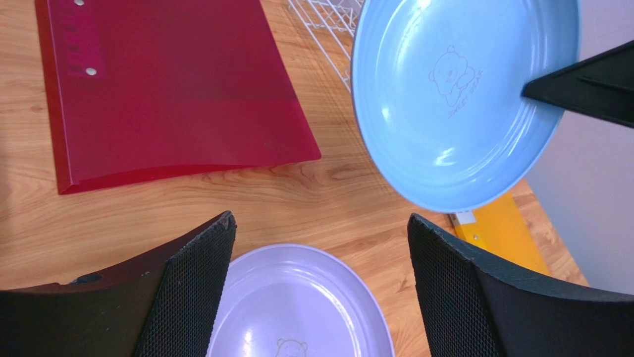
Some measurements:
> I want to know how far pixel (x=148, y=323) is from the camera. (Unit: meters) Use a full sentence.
Pixel (x=148, y=323) sits 0.077 m from the camera.
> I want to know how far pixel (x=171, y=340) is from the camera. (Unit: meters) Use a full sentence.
Pixel (x=171, y=340) sits 0.088 m from the camera.
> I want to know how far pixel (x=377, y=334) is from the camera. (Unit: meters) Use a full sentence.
Pixel (x=377, y=334) sits 0.309 m from the camera.
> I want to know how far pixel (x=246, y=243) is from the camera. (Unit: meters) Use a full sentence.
Pixel (x=246, y=243) sits 0.309 m from the camera.
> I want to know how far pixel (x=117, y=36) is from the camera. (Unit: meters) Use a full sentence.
Pixel (x=117, y=36) sits 0.318 m from the camera.
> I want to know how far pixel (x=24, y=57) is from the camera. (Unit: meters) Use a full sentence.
Pixel (x=24, y=57) sits 0.278 m from the camera.
